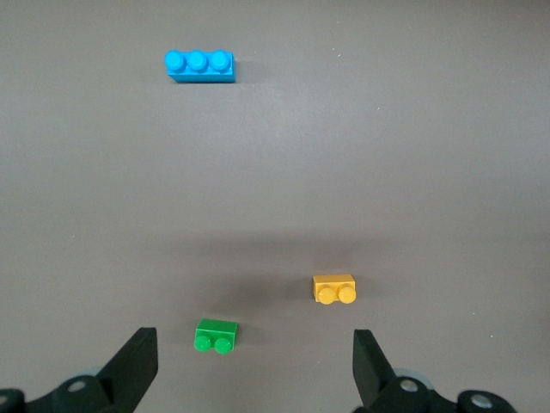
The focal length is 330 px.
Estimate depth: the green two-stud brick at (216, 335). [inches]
20.8 inches
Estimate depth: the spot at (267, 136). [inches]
20.6 inches
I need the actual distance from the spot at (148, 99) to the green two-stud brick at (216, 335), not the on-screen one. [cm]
38.7 centimetres
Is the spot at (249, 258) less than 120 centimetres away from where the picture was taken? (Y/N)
Y
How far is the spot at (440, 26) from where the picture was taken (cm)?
50.1 centimetres
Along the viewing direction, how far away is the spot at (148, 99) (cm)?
51.7 centimetres
